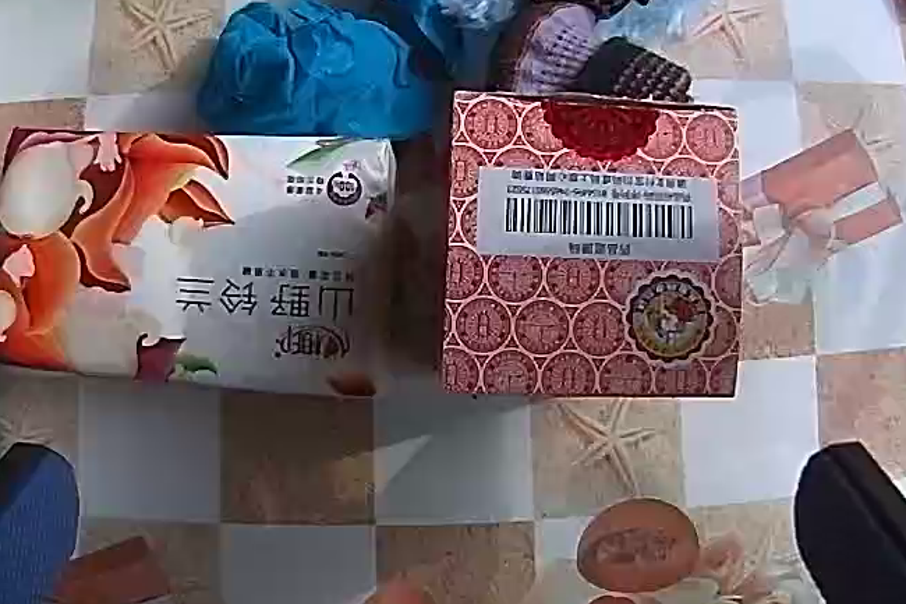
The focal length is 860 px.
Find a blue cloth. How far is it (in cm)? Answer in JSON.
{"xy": [296, 70], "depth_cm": 29.8}
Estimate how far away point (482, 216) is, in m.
0.216
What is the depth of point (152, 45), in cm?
38.2
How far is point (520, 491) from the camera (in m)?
0.347
